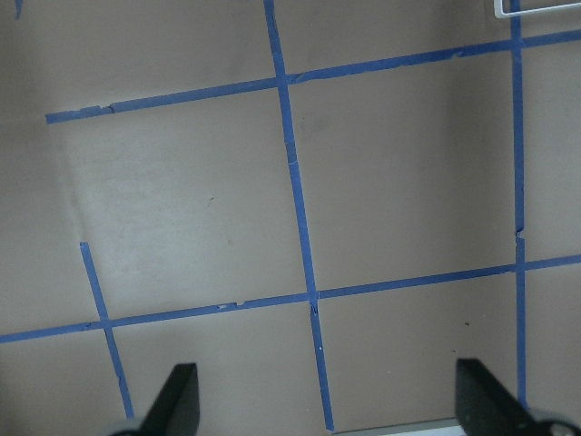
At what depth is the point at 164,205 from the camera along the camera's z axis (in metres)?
0.466

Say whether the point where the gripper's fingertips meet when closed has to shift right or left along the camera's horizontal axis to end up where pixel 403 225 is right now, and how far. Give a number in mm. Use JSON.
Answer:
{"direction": "right", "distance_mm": 112}

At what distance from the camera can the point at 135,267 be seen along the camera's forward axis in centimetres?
48.4

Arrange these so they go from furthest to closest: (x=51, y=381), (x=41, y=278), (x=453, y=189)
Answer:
(x=51, y=381) > (x=41, y=278) > (x=453, y=189)

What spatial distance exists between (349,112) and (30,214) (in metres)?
0.369

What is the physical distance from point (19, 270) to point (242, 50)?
356 mm

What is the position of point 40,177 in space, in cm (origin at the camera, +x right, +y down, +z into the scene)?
(-27.5, -4.4, 45.9)

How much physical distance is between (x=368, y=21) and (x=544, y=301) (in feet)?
1.218

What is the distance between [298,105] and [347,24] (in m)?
0.091

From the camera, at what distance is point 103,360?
1.688 feet

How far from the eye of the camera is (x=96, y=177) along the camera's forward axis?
459 millimetres

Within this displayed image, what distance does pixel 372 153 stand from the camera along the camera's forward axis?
450 mm

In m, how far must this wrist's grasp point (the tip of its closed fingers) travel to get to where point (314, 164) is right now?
0.315

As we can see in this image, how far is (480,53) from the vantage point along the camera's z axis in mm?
424

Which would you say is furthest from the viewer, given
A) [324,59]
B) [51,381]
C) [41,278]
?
[51,381]

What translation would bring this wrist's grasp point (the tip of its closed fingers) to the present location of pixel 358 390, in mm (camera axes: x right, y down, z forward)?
(70, 155, 363)

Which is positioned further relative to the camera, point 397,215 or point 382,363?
point 382,363

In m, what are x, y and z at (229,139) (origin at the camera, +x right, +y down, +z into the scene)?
(-0.067, -0.083, 0.447)

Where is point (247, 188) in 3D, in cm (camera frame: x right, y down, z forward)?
(-4.9, -3.2, 46.0)

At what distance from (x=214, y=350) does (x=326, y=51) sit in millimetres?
362

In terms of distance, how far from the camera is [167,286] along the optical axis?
1.608ft

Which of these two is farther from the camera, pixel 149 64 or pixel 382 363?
pixel 382 363

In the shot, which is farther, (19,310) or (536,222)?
(19,310)

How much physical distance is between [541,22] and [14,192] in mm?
580

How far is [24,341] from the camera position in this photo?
0.509 m

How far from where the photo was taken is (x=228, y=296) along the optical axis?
0.492 metres

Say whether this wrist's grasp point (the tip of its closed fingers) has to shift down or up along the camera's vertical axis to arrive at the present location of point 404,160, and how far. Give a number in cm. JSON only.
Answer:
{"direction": "up", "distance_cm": 11.9}
